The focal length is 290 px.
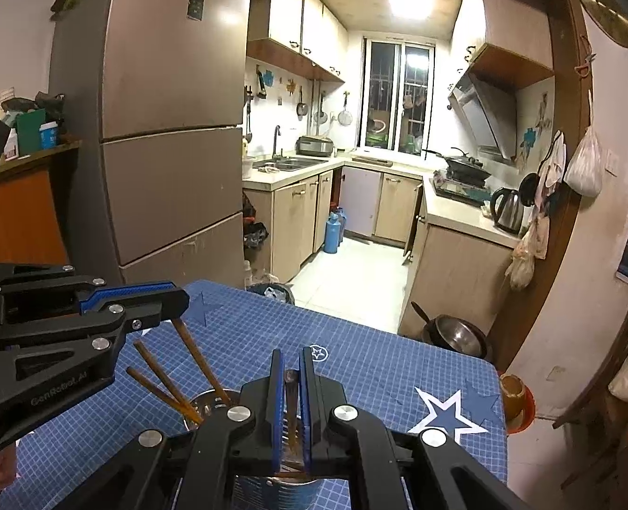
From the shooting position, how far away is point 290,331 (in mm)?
570

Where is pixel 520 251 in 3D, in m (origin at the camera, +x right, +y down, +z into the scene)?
(0.865, -0.038, 0.984)

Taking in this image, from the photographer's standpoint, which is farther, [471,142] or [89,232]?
[471,142]

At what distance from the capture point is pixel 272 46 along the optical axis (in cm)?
148.0

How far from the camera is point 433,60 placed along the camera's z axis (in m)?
2.404

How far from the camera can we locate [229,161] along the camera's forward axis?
973mm

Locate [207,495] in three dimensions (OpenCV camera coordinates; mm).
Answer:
(-22, 52, 43)

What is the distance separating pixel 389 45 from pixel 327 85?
88.4cm

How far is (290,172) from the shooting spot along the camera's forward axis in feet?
5.960

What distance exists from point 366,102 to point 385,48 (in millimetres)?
719

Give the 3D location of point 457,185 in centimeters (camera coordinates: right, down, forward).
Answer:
(90.6, -44.9, 163.7)

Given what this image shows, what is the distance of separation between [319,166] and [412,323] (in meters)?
1.349

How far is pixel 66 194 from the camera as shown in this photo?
0.718 m

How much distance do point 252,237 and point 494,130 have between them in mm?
1628

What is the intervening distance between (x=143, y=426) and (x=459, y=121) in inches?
127.38

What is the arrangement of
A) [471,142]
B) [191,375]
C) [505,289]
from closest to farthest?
[191,375] → [505,289] → [471,142]

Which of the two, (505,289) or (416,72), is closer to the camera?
(505,289)

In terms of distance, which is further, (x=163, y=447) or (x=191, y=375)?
(x=191, y=375)

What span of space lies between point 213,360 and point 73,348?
0.440 metres

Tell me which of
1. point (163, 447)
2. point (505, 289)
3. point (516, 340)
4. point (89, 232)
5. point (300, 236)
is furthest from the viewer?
point (300, 236)

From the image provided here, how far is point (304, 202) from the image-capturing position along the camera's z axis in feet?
6.309

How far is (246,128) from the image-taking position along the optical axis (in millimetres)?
2002

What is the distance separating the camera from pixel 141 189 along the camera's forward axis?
66.8 cm
